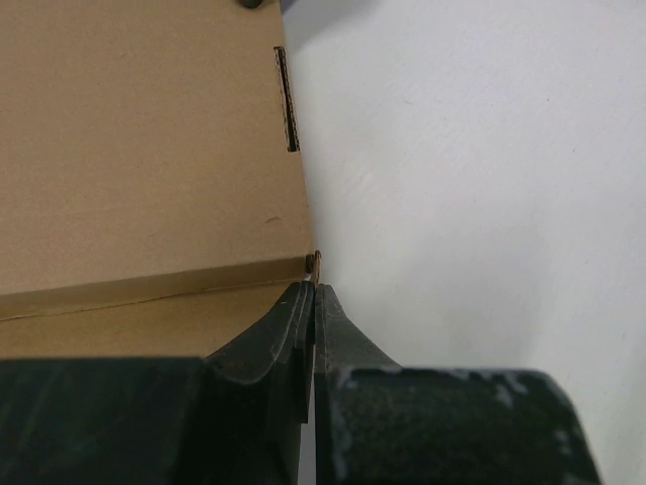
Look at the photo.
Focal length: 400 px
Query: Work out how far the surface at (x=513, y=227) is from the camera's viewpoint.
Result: ~17.9 centimeters
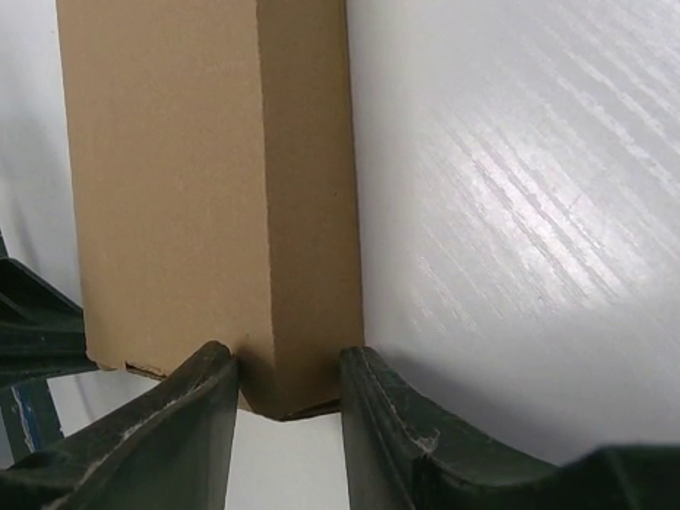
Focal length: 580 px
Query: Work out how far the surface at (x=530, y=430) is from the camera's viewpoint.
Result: ~12.5 centimeters
